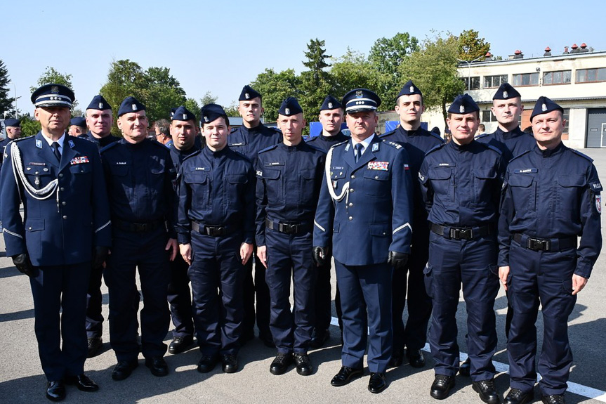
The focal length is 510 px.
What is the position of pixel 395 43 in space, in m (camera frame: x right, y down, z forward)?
(13.98, -23.94, 76.88)

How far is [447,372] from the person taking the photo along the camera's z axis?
3955 millimetres

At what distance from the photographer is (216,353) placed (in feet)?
14.6

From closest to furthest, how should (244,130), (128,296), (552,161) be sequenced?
(552,161) → (128,296) → (244,130)

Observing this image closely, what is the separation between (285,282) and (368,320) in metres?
0.79

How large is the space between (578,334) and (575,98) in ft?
142

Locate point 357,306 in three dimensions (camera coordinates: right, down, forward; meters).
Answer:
(0.45, 0.85, 4.16)

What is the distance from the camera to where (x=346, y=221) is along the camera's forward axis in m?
4.11

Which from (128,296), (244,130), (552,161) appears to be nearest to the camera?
(552,161)

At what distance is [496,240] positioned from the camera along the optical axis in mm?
3896

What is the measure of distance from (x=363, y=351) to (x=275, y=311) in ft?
2.73

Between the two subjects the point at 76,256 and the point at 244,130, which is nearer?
the point at 76,256

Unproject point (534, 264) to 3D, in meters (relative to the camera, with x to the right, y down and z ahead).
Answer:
(1.64, 0.44, 3.61)

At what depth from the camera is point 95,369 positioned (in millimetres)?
4402

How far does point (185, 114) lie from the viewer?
5156 millimetres

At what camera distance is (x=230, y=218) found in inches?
172

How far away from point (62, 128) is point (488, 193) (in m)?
3.36

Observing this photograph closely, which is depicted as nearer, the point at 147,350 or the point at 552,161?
the point at 552,161

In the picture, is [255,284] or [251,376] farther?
[255,284]

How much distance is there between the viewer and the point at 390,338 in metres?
4.14

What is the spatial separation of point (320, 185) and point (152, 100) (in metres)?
58.9

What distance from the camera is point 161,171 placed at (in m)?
4.37

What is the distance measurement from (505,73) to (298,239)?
47.2m
